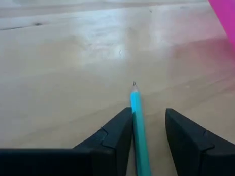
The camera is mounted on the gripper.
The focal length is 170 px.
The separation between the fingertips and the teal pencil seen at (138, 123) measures 1 in.
